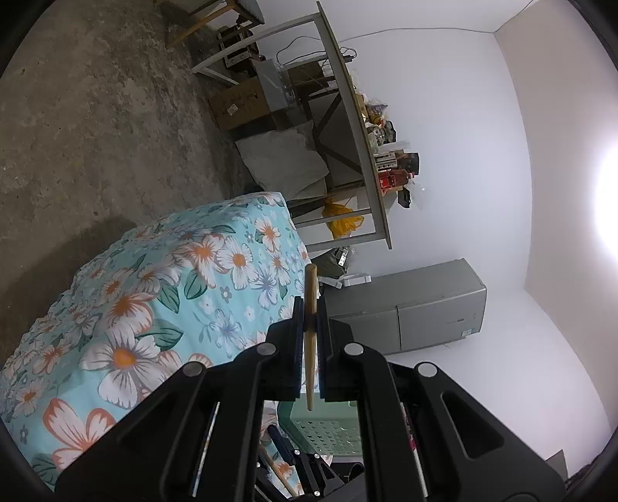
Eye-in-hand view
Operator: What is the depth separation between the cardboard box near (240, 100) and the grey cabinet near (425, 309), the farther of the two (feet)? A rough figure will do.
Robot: 3 feet.
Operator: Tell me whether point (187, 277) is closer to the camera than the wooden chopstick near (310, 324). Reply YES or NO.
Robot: NO.
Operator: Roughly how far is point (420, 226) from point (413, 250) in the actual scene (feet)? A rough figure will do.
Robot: 1 foot.
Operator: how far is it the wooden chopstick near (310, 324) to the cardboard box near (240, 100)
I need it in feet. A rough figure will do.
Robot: 4 feet.
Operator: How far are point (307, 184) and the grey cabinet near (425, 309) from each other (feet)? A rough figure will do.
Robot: 5 feet.
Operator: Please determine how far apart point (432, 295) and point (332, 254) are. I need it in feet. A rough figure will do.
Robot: 3 feet.
